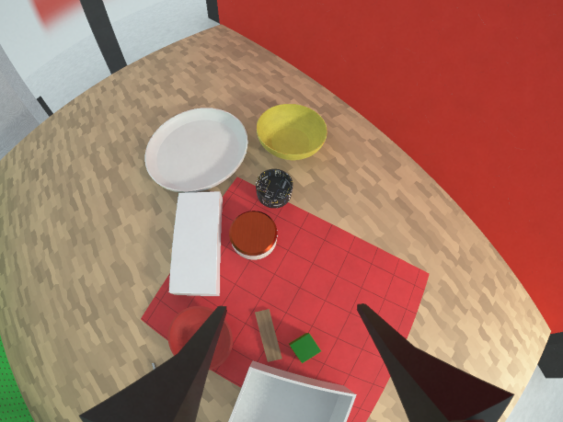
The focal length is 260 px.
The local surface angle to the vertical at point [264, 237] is 90 degrees.
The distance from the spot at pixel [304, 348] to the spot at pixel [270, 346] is 61 millimeters.
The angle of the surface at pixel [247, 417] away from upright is 90 degrees.
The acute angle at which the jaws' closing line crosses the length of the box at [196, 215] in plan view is 88 degrees.
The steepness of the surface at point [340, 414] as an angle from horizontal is 90 degrees.
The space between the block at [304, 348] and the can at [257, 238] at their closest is 154 millimeters.
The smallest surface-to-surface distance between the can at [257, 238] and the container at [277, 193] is 26 millimeters.
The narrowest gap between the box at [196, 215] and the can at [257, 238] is 20 millimeters.
